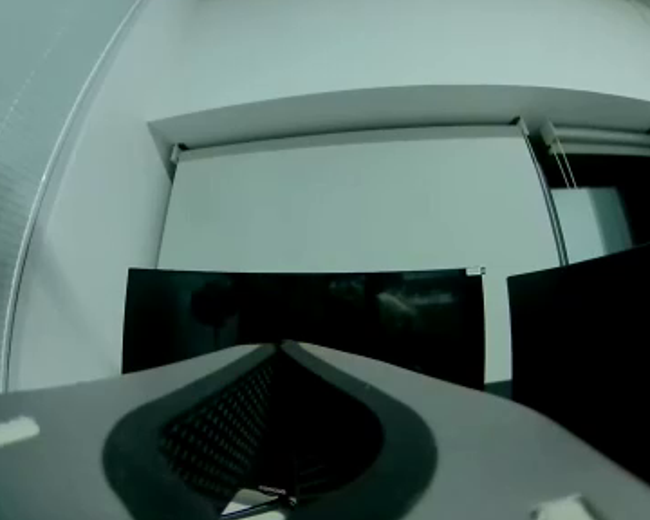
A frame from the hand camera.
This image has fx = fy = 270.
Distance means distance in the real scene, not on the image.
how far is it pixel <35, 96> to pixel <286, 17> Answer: 93.6 centimetres.
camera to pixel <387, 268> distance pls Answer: 74.3 centimetres.
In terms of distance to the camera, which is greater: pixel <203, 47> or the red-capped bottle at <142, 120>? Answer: Can't see any red-capped bottle.
